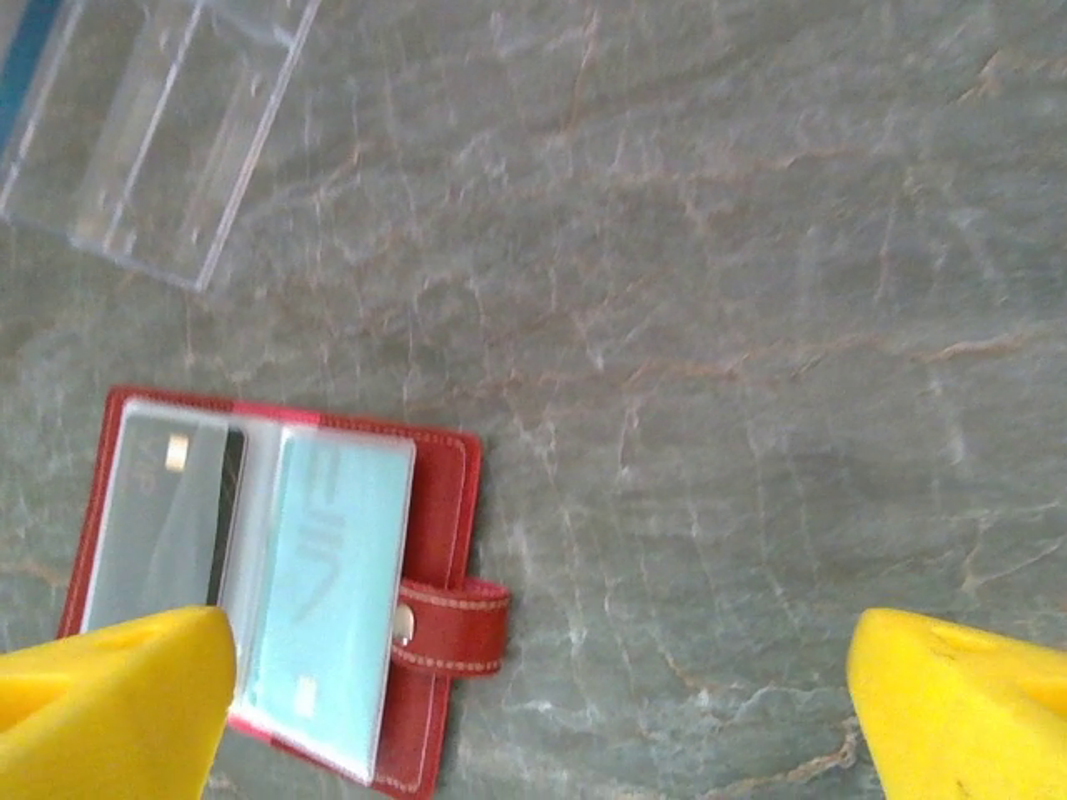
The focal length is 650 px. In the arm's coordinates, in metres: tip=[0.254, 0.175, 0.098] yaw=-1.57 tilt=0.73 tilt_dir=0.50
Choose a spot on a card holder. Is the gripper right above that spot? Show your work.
Card holder: at (454, 640)
Spot straight below the gripper: (668, 582)
Gap right in the picture ≈ -0.052 m
Gap up in the picture ≈ -0.015 m
Picture right, in the arm's axes = (cos(yaw), sin(yaw)) = (cos(-1.57), sin(-1.57)) = (0.001, -1.000)
Picture up, in the arm's axes = (-sin(yaw), cos(yaw)) = (1.000, 0.001)
Move = gap right × picture right + gap up × picture up = -0.052 × (0.001, -1.000) + (-0.015) × (1.000, 0.001) = (-0.015, 0.052) m
Target = tip + move = (0.254, 0.175) + (-0.015, 0.052) = (0.239, 0.227) m
Distance to move = √((-0.015)² + 0.052²) = 0.054 m
Lined up (within 0.02 m)? 0.054 ≥ 0.02, so no
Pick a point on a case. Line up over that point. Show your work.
Case: at (235, 554)
Spot straight below the gripper: (668, 582)
Gap right in the picture ≈ -0.135 m
Gap up in the picture ≈ 0.004 m
Picture right, in the arm's axes = (cos(yaw), sin(yaw)) = (cos(-1.57), sin(-1.57)) = (0.001, -1.000)
Picture up, in the arm's axes = (-sin(yaw), cos(yaw)) = (1.000, 0.001)
Move = gap right × picture right + gap up × picture up = -0.135 × (0.001, -1.000) + 0.004 × (1.000, 0.001) = (0.004, 0.135) m
Target = tip + move = (0.254, 0.175) + (0.004, 0.135) = (0.258, 0.310) m
Distance to move = √(0.004² + 0.135²) = 0.135 m
Lined up to begin with (within 0.02 m)? 0.135 ≥ 0.02, so no
